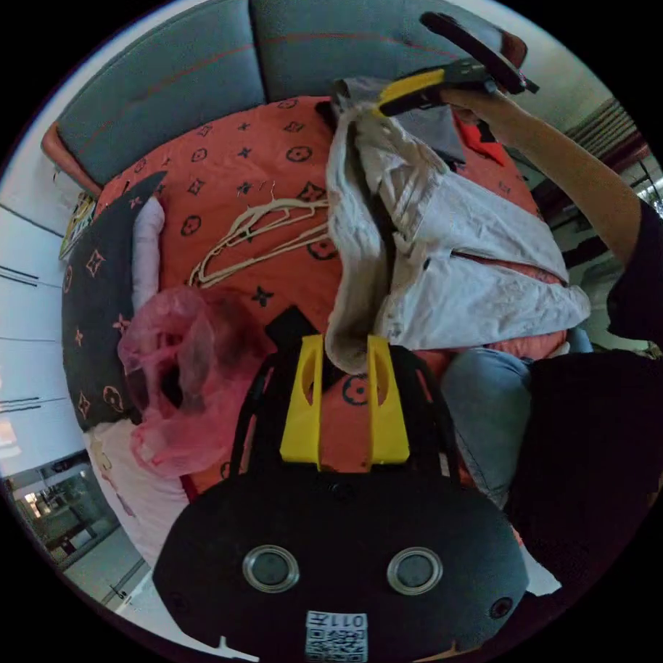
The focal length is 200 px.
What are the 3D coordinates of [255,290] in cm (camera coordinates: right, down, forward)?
(-19.3, -10.5, 49.3)

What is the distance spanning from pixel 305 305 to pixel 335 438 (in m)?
0.34

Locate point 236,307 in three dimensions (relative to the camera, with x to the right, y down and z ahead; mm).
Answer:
(-225, -57, 452)

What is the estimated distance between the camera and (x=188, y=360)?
1.090 ft

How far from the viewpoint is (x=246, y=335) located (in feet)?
1.40

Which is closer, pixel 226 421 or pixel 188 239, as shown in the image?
pixel 226 421

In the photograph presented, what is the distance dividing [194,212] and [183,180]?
0.21m

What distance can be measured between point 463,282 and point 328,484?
572 millimetres

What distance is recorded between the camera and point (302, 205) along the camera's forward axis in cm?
50.6

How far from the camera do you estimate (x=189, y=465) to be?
32.9 centimetres

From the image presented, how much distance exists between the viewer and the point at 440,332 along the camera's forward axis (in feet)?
1.57

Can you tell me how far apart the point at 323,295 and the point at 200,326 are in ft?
0.94

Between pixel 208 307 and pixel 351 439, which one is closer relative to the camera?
pixel 208 307

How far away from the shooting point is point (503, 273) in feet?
1.55

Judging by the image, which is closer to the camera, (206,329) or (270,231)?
(206,329)

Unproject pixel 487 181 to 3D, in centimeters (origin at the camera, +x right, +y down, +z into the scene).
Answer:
(62.9, -61.7, 53.9)

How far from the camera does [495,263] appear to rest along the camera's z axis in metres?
0.49

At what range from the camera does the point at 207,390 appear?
13.19 inches

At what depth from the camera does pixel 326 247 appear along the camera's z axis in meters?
0.50

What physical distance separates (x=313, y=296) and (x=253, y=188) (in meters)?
0.41

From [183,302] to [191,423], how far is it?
24.2 cm
